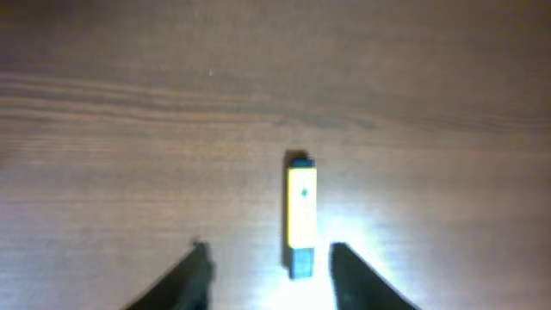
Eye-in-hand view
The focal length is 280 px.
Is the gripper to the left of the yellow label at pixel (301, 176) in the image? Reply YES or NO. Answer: YES
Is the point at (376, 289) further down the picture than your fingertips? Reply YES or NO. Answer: YES
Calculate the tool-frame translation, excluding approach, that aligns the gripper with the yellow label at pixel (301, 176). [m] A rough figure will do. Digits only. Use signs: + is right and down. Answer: (0.03, 0.05)
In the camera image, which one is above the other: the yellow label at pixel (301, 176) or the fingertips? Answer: the yellow label at pixel (301, 176)
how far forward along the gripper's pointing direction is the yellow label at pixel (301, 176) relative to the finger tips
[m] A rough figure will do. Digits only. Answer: 0.15
